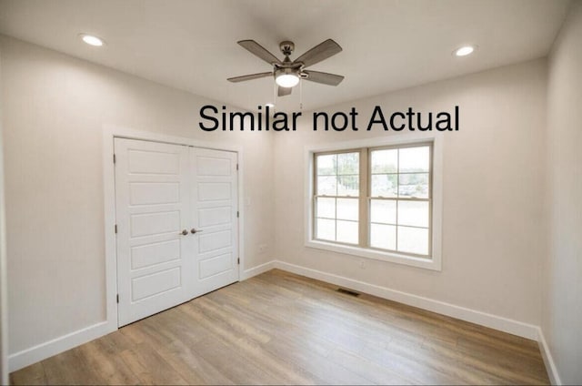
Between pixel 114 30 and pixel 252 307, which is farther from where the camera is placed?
pixel 252 307

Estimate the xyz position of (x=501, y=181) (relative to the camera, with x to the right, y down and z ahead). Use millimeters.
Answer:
(2173, -117, 2506)

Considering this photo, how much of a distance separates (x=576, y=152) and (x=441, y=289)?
192 centimetres

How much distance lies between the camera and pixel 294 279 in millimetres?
3887

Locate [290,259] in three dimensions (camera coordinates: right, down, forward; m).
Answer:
(-0.01, 1.16, 4.27)

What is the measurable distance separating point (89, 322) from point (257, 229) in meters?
2.36

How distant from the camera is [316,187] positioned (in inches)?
162

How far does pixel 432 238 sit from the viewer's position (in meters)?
2.95

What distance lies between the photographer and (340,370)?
6.51 ft

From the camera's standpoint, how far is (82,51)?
2.22 metres

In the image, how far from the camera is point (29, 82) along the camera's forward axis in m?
2.08

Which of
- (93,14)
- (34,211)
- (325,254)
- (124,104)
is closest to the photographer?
(93,14)

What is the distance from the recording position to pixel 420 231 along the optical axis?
10.3ft

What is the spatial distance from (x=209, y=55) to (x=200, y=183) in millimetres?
1619

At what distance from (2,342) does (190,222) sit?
74.3 inches

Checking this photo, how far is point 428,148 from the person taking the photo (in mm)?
3045

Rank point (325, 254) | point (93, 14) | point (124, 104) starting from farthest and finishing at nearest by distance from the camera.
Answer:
1. point (325, 254)
2. point (124, 104)
3. point (93, 14)

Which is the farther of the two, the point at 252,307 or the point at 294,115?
the point at 294,115

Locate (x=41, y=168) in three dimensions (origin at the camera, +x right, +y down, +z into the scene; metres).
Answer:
(-2.19, -0.21, 2.13)

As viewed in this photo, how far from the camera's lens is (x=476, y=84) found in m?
2.61

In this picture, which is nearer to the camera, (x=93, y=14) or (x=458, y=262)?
(x=93, y=14)

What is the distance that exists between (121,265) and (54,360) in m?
0.87

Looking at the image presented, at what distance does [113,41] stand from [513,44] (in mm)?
3436
